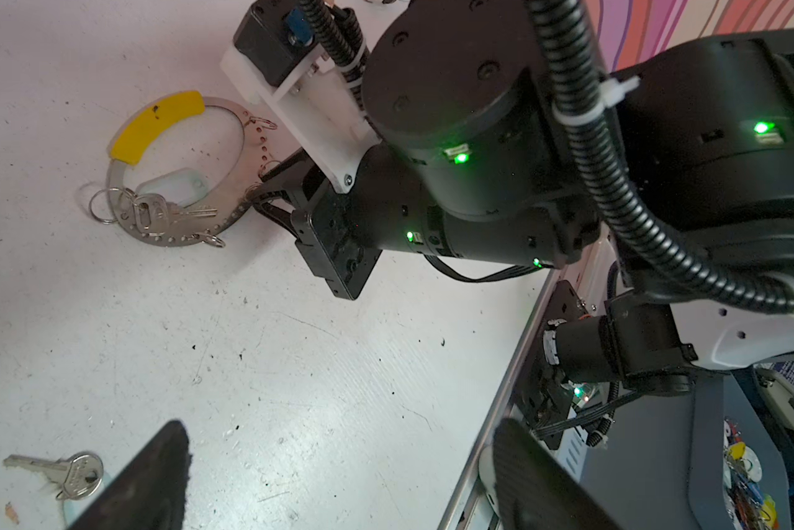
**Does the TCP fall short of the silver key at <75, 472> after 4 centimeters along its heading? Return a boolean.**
true

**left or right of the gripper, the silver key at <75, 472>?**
left

